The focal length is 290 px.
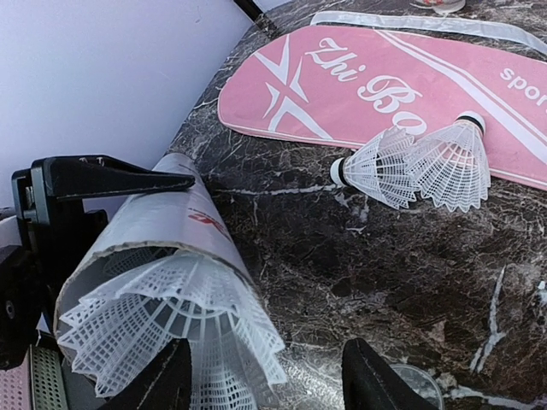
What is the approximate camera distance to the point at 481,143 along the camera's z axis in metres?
0.16

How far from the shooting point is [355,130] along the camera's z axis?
277mm

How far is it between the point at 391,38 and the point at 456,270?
0.28m

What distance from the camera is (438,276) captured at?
178 millimetres

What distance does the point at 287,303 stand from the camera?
248mm

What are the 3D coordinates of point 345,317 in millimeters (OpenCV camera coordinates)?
(61, 86, 209)

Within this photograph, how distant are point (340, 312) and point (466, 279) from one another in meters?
0.10

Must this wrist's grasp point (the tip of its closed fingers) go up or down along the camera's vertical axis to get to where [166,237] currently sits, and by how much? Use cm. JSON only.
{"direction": "up", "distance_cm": 4.2}

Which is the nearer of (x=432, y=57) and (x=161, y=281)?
(x=161, y=281)

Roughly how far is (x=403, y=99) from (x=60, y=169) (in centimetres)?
28.2

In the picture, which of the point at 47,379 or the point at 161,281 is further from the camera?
the point at 47,379

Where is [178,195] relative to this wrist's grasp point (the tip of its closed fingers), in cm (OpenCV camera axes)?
(-4.4, -5.7, 4.8)

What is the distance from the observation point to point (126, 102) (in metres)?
0.56

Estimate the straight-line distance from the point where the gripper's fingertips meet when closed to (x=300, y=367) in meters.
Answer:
0.14

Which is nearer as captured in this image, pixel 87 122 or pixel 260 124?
pixel 260 124

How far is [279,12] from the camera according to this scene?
0.61 m

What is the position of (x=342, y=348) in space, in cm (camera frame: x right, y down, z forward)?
(5.8, 10.7, 19.8)

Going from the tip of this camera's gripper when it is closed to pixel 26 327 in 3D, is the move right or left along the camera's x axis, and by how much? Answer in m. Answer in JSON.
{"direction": "left", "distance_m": 0.102}

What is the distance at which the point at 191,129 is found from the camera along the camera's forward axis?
57.0 cm

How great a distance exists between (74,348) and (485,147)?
276 millimetres

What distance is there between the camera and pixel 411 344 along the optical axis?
16.8 cm

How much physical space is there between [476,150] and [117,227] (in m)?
0.20

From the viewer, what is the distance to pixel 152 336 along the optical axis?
0.323 feet

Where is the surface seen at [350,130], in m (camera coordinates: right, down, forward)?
(0.086, -0.076, 0.282)

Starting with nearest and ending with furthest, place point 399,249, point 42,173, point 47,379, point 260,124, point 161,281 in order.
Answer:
point 161,281
point 42,173
point 399,249
point 260,124
point 47,379

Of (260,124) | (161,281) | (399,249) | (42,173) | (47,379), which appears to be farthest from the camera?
(47,379)

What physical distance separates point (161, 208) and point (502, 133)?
0.24 meters
